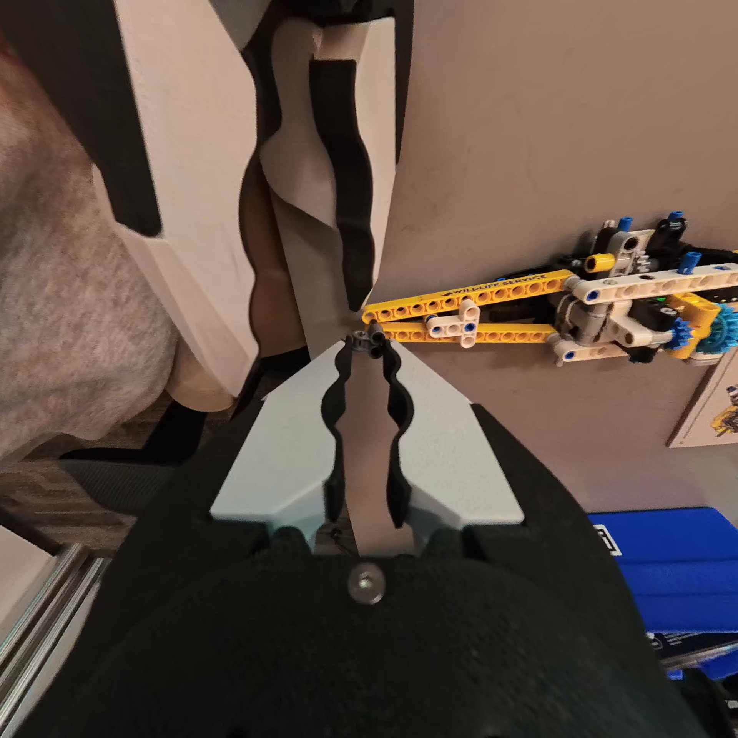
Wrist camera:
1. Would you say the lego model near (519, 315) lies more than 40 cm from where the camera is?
no
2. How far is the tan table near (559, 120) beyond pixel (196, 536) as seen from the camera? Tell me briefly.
7.5 cm more distance.
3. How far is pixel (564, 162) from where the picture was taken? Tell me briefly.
Depth: 14.4 cm.
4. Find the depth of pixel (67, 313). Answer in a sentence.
Its depth is about 12.0 cm.
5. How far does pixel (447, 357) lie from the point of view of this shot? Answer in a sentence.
The depth is 21.5 cm.
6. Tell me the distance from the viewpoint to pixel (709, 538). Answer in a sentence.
That's 29.4 cm.
